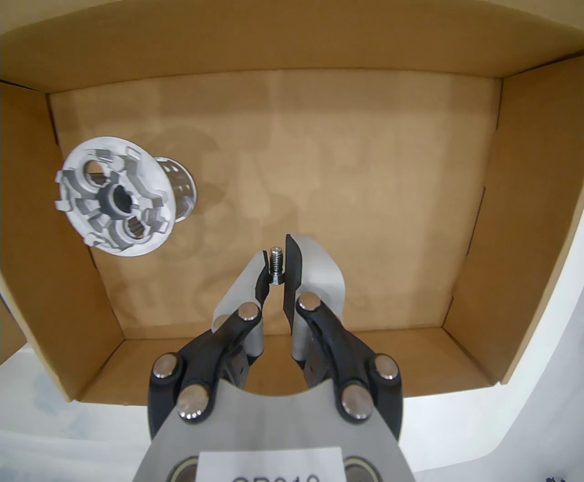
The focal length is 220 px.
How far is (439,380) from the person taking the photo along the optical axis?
0.511 ft

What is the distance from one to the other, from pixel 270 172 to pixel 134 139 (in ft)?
0.306

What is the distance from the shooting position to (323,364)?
0.247 ft

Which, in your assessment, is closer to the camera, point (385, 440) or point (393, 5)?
point (385, 440)

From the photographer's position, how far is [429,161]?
15.4 centimetres

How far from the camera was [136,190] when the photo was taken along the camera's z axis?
3.98 inches

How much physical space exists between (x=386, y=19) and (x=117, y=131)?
0.552ft

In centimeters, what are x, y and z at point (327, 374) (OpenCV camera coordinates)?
(1.3, 4.4, 7.0)

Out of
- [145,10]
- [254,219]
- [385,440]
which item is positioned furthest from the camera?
[254,219]

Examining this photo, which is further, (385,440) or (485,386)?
(485,386)

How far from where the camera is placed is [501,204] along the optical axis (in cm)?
14.7

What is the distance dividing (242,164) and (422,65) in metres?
0.128

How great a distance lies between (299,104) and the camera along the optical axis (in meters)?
0.140

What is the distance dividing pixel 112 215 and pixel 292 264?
94mm

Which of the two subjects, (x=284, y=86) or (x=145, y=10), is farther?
(x=284, y=86)

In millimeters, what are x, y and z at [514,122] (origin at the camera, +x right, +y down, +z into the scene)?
(152, -78, 132)

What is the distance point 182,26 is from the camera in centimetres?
8.3

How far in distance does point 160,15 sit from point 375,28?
8.8 centimetres

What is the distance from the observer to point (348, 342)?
7.3 cm

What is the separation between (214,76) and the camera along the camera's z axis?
0.129 m

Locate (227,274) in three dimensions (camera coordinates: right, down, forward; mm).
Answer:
(-49, 30, 179)

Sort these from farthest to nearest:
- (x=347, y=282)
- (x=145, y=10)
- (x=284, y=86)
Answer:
(x=347, y=282) > (x=284, y=86) > (x=145, y=10)

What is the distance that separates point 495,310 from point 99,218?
25.9 centimetres
